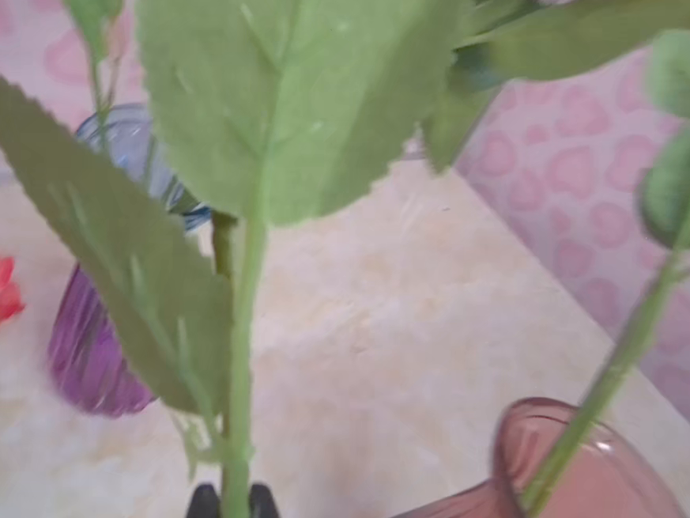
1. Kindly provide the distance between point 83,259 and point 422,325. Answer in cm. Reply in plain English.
The distance from point 83,259 to point 422,325 is 59.1 cm.
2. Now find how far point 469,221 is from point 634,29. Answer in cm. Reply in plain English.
The estimated distance from point 469,221 to point 634,29 is 66.1 cm.
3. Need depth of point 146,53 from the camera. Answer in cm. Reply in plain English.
The camera sees point 146,53 at a depth of 5.8 cm.
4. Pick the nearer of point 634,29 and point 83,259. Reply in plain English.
Of point 634,29 and point 83,259, the camera is closer to point 83,259.
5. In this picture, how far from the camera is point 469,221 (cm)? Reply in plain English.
The scene depth at point 469,221 is 83.8 cm.
